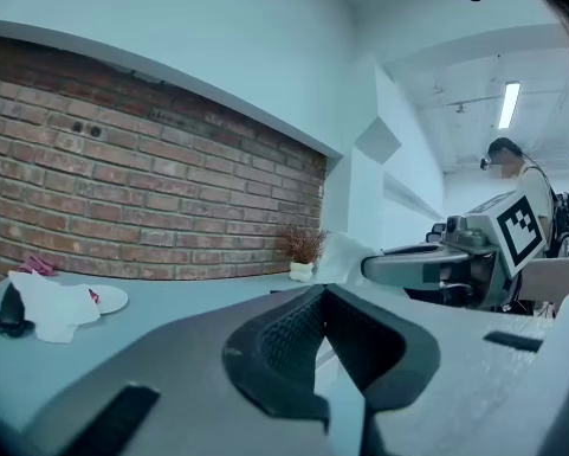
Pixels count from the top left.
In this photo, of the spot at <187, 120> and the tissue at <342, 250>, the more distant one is the spot at <187, 120>.
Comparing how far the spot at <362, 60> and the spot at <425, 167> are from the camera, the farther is the spot at <425, 167>.
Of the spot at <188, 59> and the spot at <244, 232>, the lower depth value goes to the spot at <188, 59>.
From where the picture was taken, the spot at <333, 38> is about 777mm away.
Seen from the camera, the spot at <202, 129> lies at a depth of 614mm.
